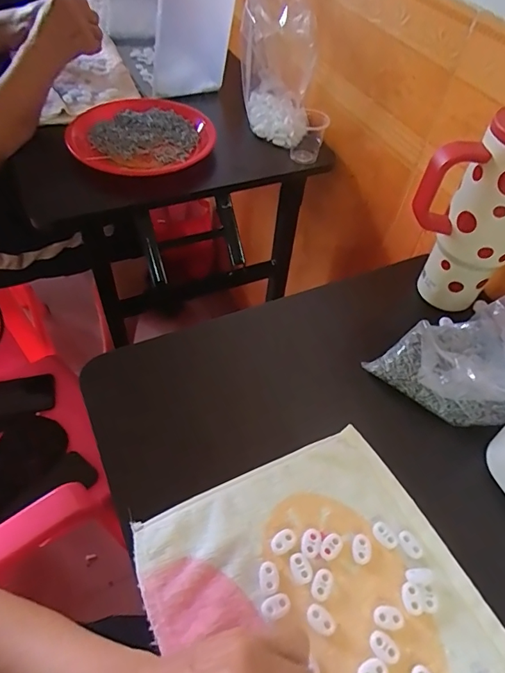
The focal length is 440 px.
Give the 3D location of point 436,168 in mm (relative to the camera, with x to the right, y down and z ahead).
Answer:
(177, -161, 426)

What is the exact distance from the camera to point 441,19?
1.760 feet

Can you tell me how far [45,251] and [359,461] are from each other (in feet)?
2.675

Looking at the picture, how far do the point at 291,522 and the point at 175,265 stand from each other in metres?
1.270

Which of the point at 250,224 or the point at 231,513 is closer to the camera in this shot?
the point at 231,513

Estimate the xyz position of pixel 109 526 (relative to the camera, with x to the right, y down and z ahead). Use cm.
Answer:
(-26.6, 35.5, 82.9)

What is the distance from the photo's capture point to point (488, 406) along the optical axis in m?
0.427

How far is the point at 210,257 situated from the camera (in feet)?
5.096

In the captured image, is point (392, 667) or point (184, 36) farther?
point (184, 36)

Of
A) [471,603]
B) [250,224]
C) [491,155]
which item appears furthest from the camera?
[250,224]

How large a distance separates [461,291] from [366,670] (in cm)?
39.9

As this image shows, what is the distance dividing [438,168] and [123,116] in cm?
60.3

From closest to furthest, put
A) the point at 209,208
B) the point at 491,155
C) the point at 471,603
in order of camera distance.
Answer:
the point at 471,603, the point at 491,155, the point at 209,208

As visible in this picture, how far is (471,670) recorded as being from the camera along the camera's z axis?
0.319 metres

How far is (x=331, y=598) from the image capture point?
34.2 cm

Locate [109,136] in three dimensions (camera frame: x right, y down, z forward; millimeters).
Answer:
(-241, -337, 746)

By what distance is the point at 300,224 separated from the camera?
3.503 feet

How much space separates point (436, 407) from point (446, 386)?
4.6 centimetres

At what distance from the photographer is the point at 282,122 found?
81.3 centimetres

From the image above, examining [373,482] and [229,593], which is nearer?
[229,593]

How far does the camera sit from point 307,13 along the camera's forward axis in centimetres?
64.4

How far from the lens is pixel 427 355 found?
1.428 ft

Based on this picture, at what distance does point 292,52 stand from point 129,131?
29.8 cm
